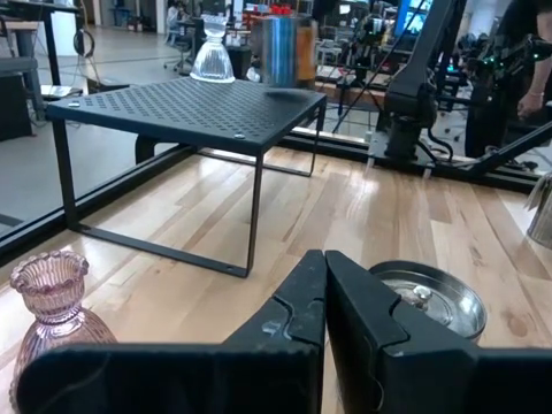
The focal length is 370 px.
the spot at pixel [407, 108] depth from viewpoint	67.2 cm
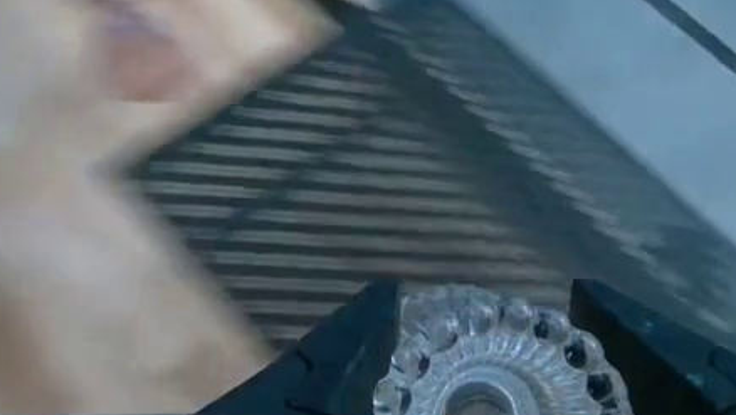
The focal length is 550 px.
the spot at pixel [284, 19] depth from viewpoint	48.9 cm
